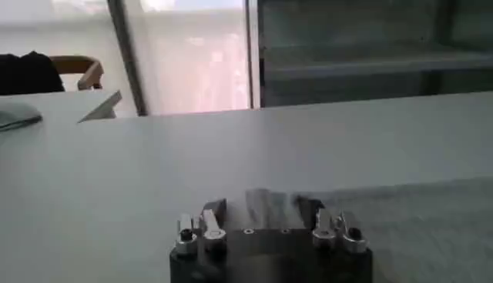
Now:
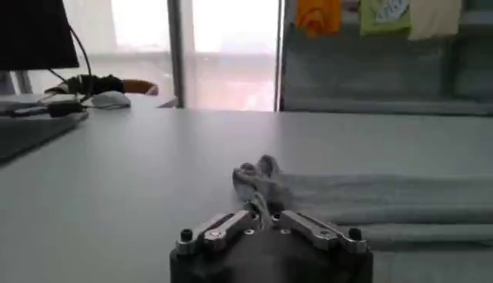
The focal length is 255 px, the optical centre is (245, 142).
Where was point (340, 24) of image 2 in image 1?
out of view
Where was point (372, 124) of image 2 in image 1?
[420, 124]
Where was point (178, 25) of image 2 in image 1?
out of view
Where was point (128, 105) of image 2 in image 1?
[37, 120]
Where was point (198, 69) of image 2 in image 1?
[150, 34]
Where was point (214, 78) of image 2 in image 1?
[172, 44]
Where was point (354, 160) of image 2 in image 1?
[474, 259]
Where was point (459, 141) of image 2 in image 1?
out of view
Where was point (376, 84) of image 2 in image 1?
[363, 37]
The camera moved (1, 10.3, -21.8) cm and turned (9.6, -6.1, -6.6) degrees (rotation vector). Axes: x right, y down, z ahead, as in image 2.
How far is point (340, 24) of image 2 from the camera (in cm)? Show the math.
In image 1: out of view, so can't triangulate
Depth ≈ 103.9 cm
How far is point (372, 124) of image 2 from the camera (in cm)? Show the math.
In image 1: (420, 124)
Lens distortion: small
With the camera's turn undone = (420, 124) rotated by (-9.6, 6.1, 6.6) degrees = (464, 191)
Parallax in x = 464 - 372 = 92 px
Pixels from centre = 464 - 245 = 219 px
Depth = (focal length · move right - pixels from centre · move ahead) / parallax = (255 · 1 - 219 · (-21.8)) / 92 = (255 - (-4774.2)) / 92 = 5029.2 / 92 = 54.7 cm
